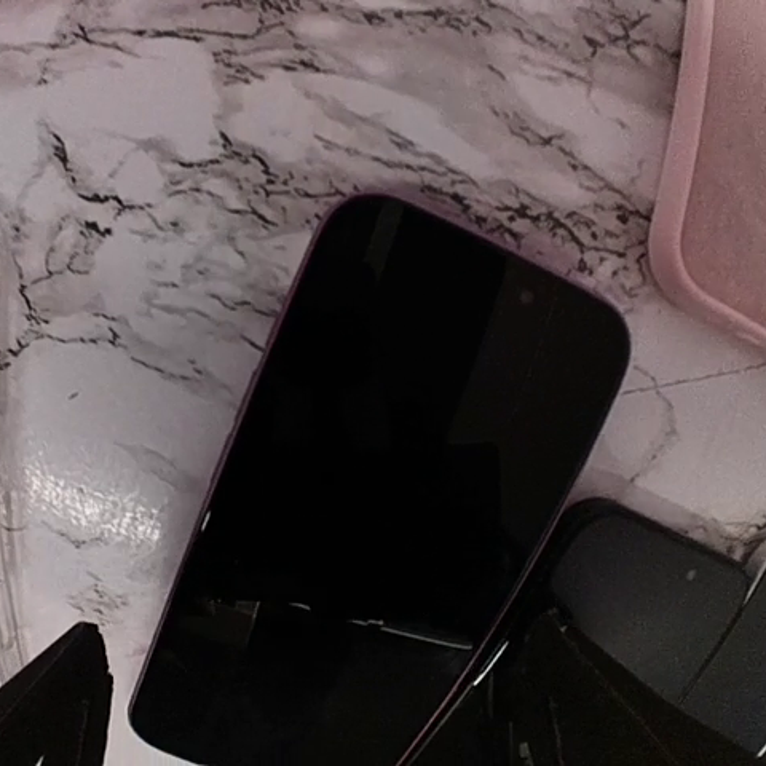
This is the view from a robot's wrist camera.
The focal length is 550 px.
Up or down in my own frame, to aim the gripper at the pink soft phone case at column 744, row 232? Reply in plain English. It's up.
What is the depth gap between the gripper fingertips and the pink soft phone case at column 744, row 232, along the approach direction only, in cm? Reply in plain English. Around 5.3 cm forward.
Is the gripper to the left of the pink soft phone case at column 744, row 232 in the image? yes
